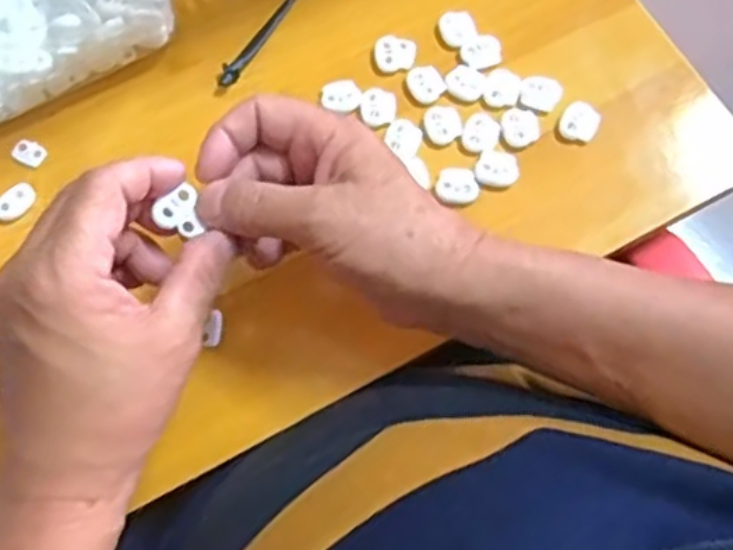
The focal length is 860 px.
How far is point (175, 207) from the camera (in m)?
0.38
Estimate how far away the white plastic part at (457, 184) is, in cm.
45.4
